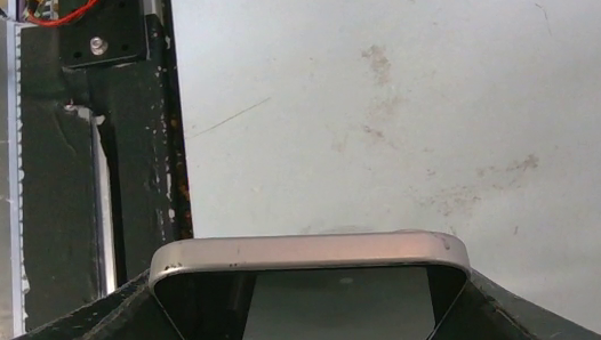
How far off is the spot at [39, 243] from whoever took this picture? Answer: 0.379 m
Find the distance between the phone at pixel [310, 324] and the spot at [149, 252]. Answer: 0.283 m
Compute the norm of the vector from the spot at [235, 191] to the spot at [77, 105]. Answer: 0.150 m
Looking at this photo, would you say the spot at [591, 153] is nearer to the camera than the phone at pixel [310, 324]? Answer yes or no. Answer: no
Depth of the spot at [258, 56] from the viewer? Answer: 0.418 m
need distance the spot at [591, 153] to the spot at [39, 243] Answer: 0.434 m
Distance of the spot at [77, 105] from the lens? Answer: 0.408 m
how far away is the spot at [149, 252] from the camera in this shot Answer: 0.375 m
